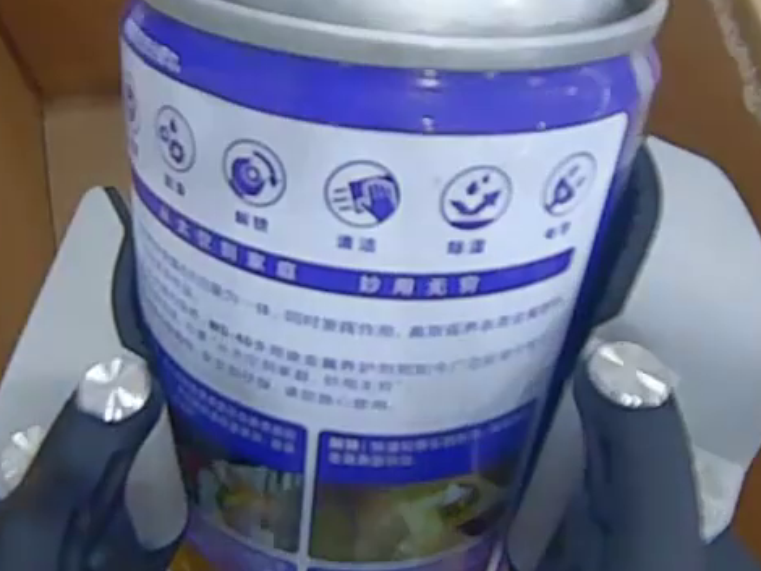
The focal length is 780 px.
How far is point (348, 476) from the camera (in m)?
0.092
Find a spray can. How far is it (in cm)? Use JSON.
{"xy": [389, 73], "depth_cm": 7.2}
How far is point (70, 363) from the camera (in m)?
0.095
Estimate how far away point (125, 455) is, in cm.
8.4
